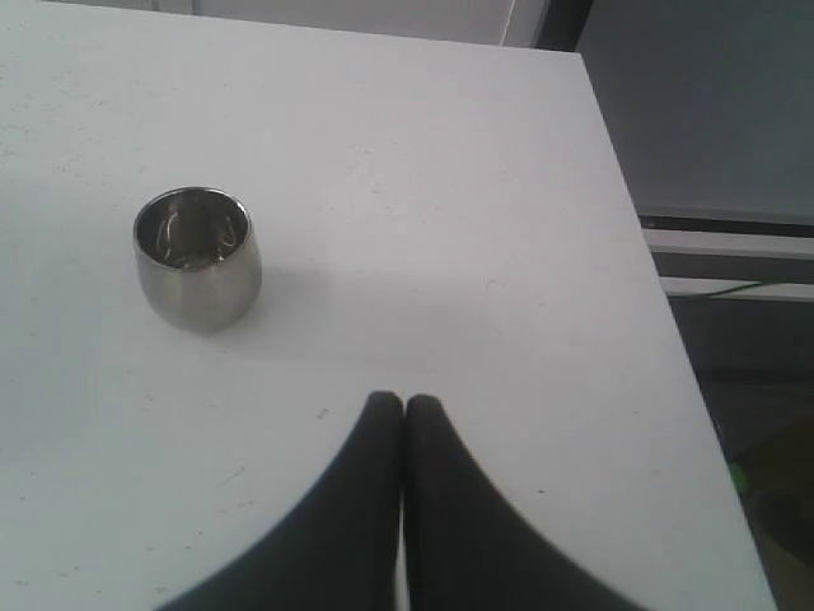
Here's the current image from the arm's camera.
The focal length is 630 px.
- The small steel cup: how wide?
(A) 6.9 cm
(B) 4.2 cm
- A
- What distance is the small steel cup from the camera at?
(A) 41.4 cm
(B) 20.1 cm
- A
